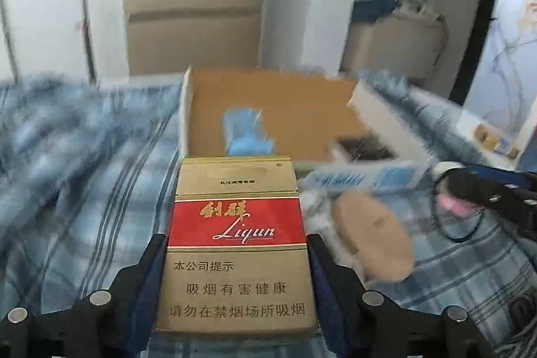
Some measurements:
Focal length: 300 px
Suppose a toy car drives from the blue plaid cloth @ (57, 198) straight to the photo's left side. Does it have to cross the middle of the photo? Answer: no
For someone facing the lens head-on, which arm, right or left, could reach the blue plaid cloth @ (57, 198) without crossing their body? Answer: right
